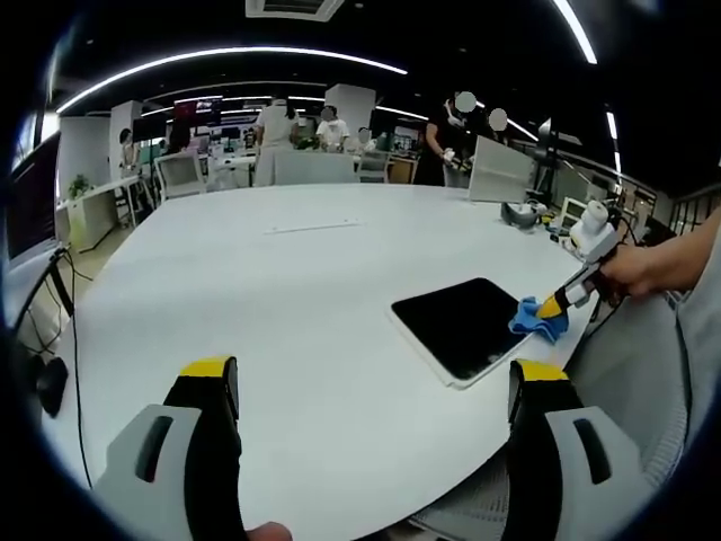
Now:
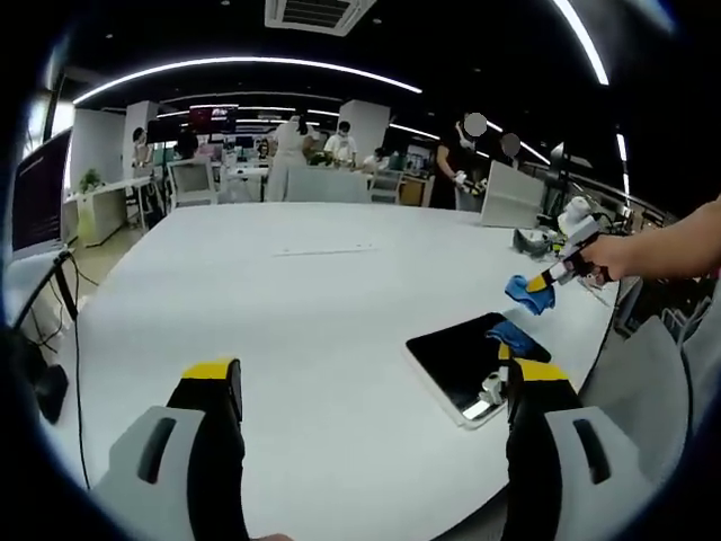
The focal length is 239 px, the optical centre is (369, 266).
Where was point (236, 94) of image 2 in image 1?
[219, 85]
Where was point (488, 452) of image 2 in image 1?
[479, 413]
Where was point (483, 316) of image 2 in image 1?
[471, 280]
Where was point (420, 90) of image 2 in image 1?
[406, 72]
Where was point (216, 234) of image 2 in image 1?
[206, 221]
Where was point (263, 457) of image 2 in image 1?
[252, 422]
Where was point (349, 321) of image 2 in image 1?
[337, 289]
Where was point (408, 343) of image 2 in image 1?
[393, 306]
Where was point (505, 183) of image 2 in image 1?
[492, 159]
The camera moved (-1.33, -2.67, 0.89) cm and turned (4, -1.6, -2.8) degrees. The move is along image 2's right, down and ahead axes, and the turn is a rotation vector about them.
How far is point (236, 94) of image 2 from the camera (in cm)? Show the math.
Match in image 1: (219, 85)
Lens distortion: too large to triangulate
Depth ≈ 318.1 cm
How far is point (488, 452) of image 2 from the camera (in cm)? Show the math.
Match in image 1: (479, 413)
Lens distortion: too large to triangulate
Depth ≈ 17.9 cm
